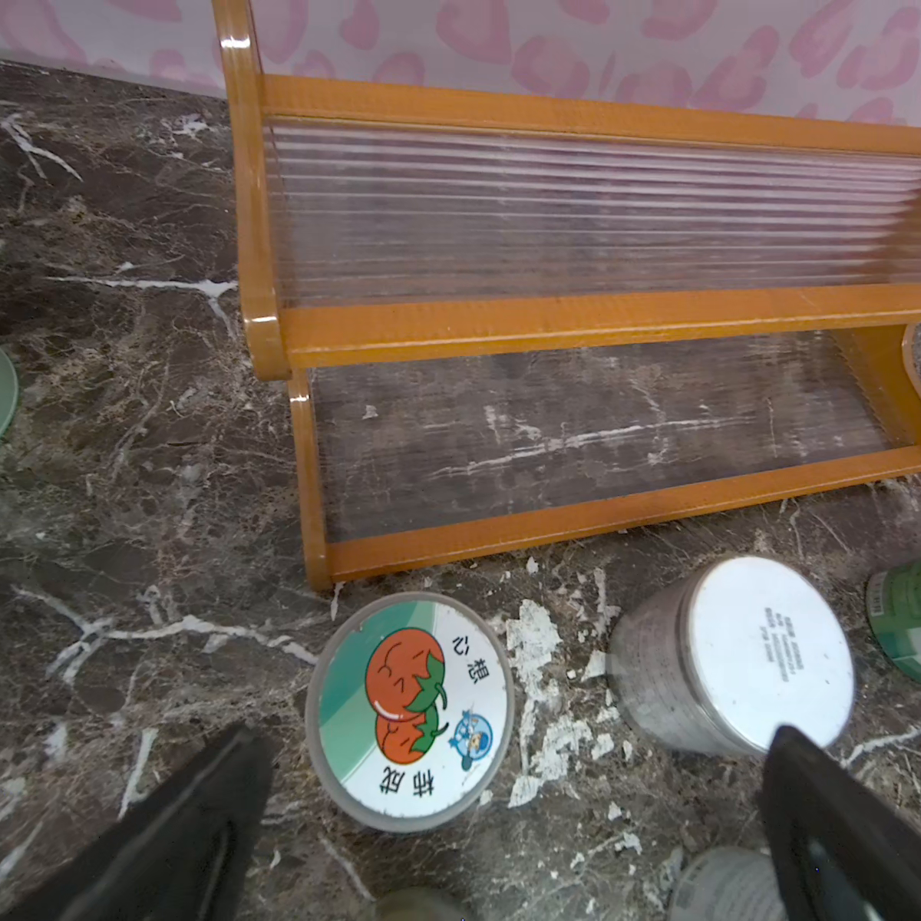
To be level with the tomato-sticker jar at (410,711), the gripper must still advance 7.8 cm.
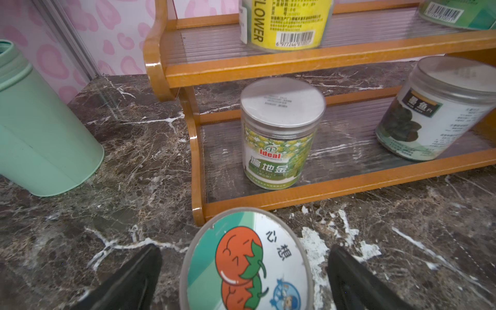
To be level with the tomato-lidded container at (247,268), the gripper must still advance 0.5 cm.
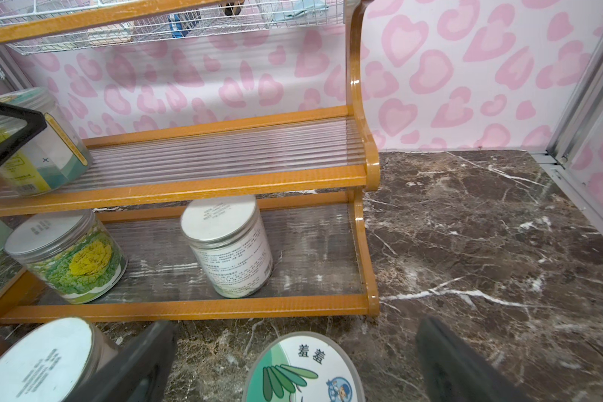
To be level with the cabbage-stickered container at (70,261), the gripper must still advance 17.0 cm.
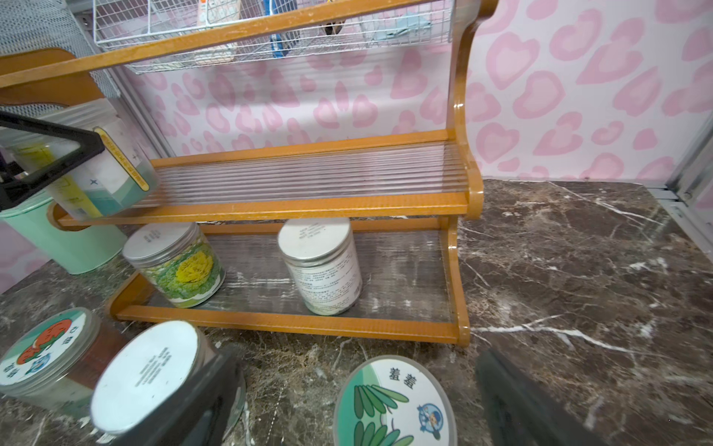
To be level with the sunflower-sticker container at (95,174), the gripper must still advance 15.2 cm.
